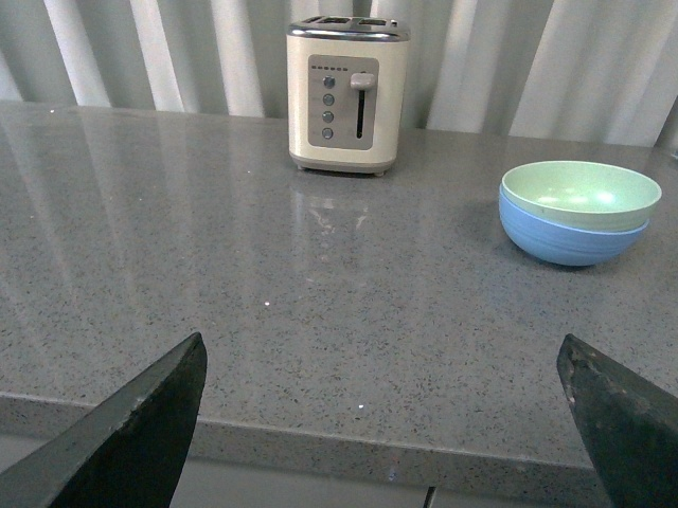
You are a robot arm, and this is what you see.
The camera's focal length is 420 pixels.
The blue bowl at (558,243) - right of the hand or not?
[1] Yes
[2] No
1
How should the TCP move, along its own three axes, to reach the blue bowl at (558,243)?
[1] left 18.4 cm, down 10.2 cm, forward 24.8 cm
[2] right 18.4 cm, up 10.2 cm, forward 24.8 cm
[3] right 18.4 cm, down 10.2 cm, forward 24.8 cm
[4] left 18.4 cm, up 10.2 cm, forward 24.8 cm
3
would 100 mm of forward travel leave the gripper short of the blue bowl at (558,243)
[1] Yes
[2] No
1
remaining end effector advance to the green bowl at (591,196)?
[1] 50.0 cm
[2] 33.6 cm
2
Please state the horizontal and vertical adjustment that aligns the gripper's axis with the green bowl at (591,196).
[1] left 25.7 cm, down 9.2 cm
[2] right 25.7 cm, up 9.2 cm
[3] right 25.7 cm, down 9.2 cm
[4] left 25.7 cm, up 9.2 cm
3
